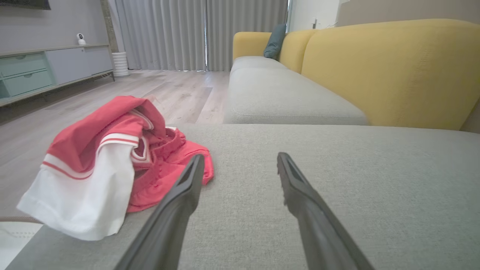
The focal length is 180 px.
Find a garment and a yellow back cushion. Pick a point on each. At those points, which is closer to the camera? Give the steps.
Garment: pixel (117, 158), depth: about 22.5 cm
Yellow back cushion: pixel (399, 66), depth: about 61.2 cm
Depths: 22.5 < 61.2
Closer: garment
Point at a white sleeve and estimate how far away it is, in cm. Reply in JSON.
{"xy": [80, 206], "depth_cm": 20.7}
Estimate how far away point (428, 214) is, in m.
0.234
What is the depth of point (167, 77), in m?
3.011
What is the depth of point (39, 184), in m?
0.198
